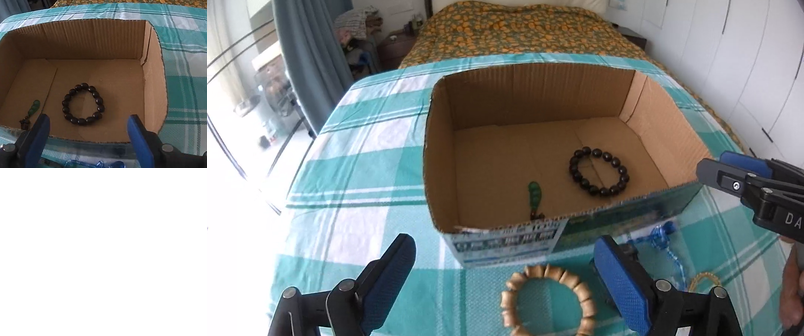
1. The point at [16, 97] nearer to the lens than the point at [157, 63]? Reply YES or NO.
NO.
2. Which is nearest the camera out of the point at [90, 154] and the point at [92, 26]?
The point at [90, 154].
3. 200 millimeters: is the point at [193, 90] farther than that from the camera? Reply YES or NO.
YES.
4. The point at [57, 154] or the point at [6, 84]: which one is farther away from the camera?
The point at [6, 84].
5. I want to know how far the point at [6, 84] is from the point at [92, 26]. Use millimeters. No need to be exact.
211 millimeters.
